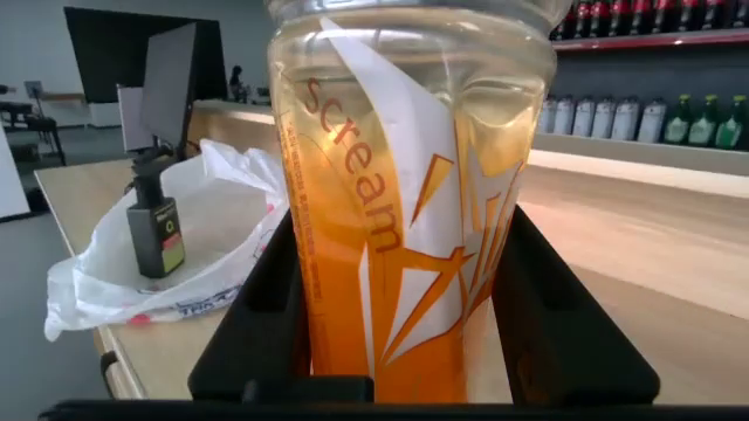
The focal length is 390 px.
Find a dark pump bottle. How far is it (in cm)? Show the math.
Position in the image: (152, 214)
Opposite edges: (144, 175), (164, 276)
Size in the image = sqrt((164 - 144)^2 + (276 - 175)^2) = 103 px
Real size: about 12.9 cm
Depth = focal length * real size / size in the image = 390 * 12.9 / 103 = 48.8 cm
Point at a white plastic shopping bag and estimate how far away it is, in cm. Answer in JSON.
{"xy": [201, 183], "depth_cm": 58.7}
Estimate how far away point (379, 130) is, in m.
0.070
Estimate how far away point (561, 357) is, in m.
0.069
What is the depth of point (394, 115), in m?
0.069
